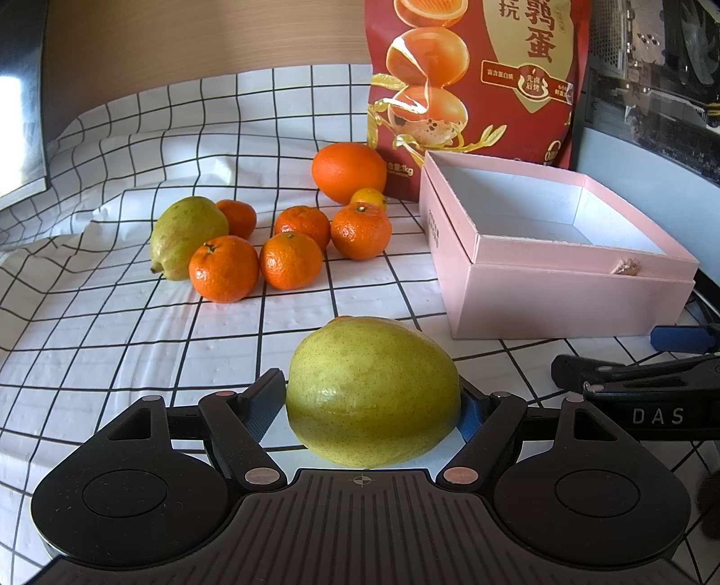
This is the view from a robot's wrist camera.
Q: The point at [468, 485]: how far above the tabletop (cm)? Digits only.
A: 7.0
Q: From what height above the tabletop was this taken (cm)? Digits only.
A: 13.4
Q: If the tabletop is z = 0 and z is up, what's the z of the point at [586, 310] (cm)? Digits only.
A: 2.1
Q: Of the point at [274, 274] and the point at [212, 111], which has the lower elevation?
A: point at [274, 274]
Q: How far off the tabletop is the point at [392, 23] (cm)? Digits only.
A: 20.3
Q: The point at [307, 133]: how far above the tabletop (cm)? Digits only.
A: 6.8
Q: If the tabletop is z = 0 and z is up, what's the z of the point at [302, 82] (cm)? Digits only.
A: 13.5
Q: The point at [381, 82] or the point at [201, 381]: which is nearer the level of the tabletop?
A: point at [201, 381]
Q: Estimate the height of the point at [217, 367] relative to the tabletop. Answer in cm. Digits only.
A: 0.0
